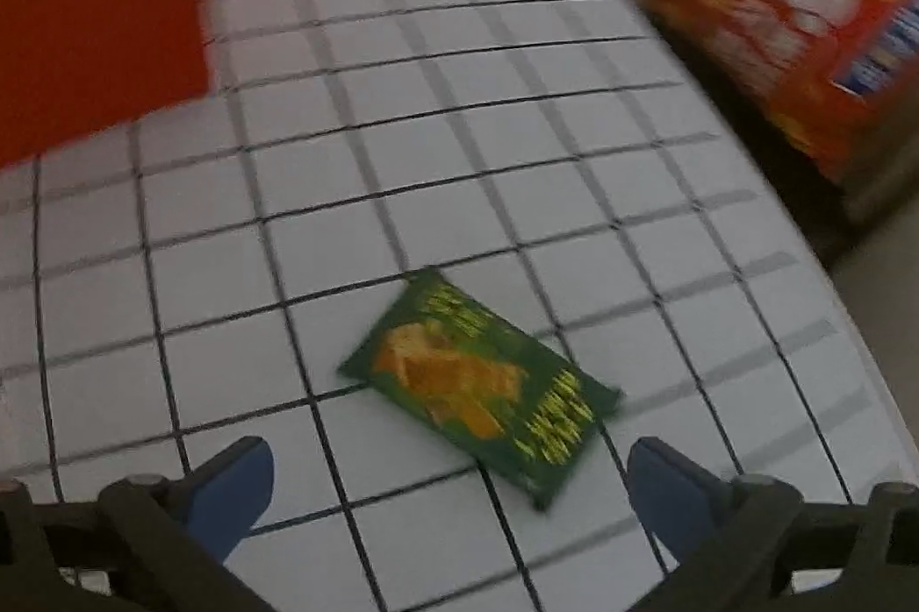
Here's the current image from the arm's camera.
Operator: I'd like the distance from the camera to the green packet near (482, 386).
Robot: About 8.4 inches.
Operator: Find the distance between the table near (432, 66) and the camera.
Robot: About 11.7 inches.
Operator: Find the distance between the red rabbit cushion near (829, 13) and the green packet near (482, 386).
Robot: About 27.8 inches.
